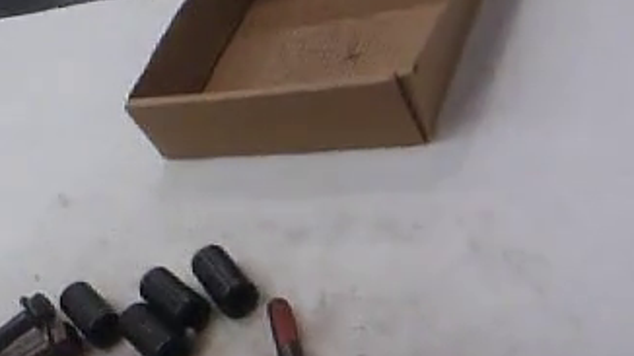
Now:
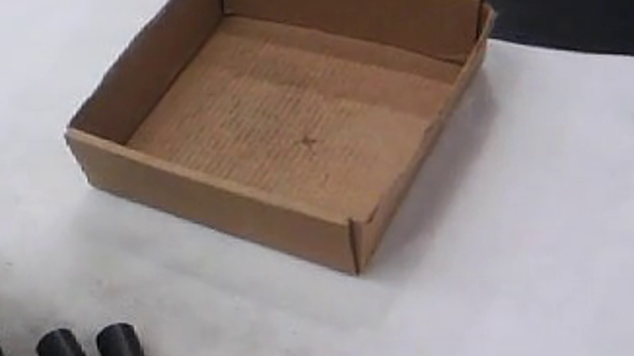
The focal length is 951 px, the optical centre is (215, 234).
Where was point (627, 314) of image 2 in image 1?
out of view
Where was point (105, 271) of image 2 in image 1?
[190, 219]
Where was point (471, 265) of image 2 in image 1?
[534, 97]
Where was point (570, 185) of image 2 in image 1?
[615, 1]
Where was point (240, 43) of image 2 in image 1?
[273, 7]
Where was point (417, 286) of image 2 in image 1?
[485, 132]
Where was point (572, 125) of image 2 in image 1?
out of view
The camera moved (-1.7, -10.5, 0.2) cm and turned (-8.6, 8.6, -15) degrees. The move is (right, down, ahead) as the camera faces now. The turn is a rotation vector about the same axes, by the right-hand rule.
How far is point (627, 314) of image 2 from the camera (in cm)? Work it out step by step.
Same point in image 1: out of view, so can't triangulate
Estimated depth ≈ 38.9 cm
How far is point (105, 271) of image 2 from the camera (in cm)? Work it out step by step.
Same point in image 1: (190, 219)
Lens distortion: small
With the camera's turn undone = (190, 219) rotated by (8.6, -8.6, 15) degrees = (69, 50)
Parallax in y = 50 − 271 = -221 px
Pixels from centre = 50 − 234 = -184 px
Depth = (focal length × move down − pixels from centre × move ahead) ÷ parallax = (951 × (-10.5) − (-184) × 0.2) ÷ (-221) = (-9985.5 − (-36.8)) ÷ (-221) = -9948.7 ÷ (-221) = 45.0 cm
